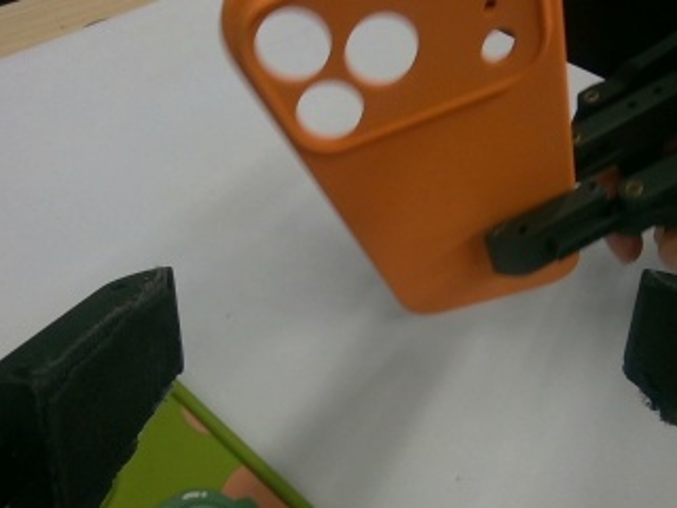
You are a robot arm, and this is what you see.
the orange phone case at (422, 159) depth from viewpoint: 128 millimeters
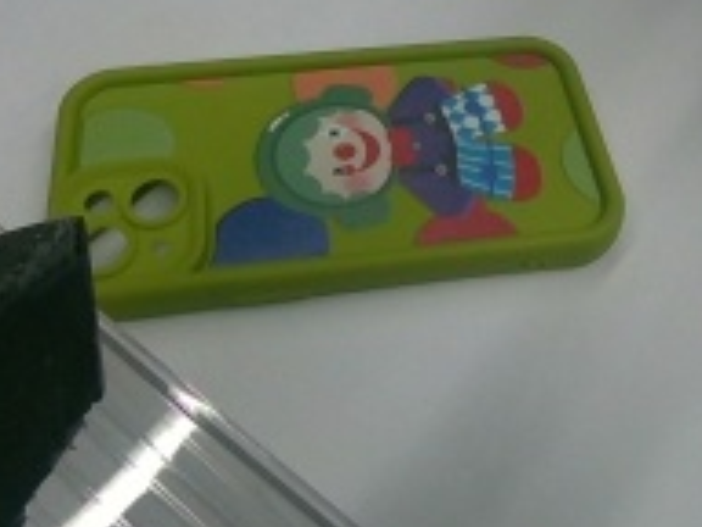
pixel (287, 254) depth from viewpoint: 203 millimeters
